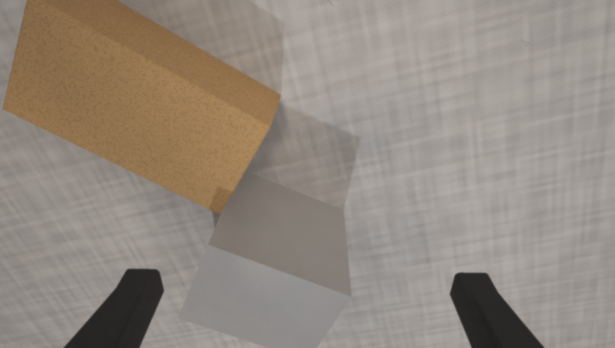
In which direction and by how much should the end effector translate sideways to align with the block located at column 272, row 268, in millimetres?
Left 19 mm
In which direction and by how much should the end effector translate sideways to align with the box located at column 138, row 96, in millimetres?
Left 83 mm
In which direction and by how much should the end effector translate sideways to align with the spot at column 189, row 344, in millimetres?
Left 110 mm
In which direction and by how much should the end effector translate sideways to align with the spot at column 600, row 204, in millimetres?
Right 209 mm
